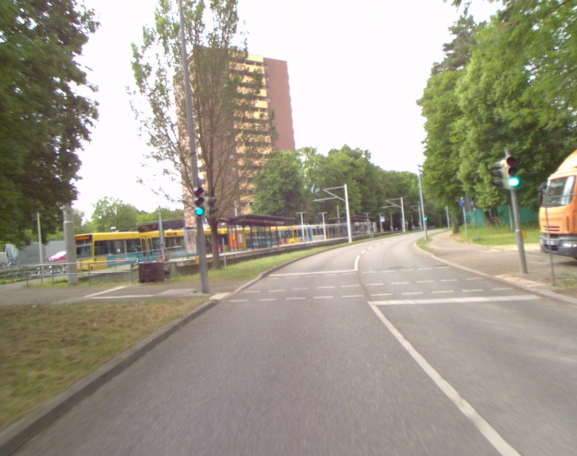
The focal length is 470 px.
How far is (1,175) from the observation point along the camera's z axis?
6372 millimetres

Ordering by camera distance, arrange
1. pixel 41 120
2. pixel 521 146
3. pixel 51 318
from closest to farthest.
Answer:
pixel 51 318 → pixel 41 120 → pixel 521 146

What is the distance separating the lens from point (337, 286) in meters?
13.9

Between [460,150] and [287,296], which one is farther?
[460,150]

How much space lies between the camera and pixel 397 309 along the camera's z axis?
9.45m

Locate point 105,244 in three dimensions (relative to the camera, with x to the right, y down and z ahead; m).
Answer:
(-12.84, 1.21, 32.95)

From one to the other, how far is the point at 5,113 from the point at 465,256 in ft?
58.7

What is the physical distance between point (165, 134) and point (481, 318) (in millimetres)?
17078

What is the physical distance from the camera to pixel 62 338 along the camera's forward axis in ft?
25.3

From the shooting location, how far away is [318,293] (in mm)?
12377

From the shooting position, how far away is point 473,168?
31.3 m

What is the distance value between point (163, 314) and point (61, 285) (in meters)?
12.2

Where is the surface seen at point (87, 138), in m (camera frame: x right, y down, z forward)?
(-6.14, -2.71, 14.47)

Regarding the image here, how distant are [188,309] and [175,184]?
419 inches

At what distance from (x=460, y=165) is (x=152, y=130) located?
23772 millimetres

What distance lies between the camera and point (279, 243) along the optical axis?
52.8 metres

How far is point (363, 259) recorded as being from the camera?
24.9 m

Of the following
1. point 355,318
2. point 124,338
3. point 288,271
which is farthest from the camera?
point 288,271

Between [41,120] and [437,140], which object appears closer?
[41,120]

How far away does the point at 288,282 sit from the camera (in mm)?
16510

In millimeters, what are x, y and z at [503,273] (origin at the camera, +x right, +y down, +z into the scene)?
(6196, 1328, 13792)

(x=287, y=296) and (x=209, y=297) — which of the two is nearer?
(x=287, y=296)

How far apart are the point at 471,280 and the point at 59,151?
11.1m
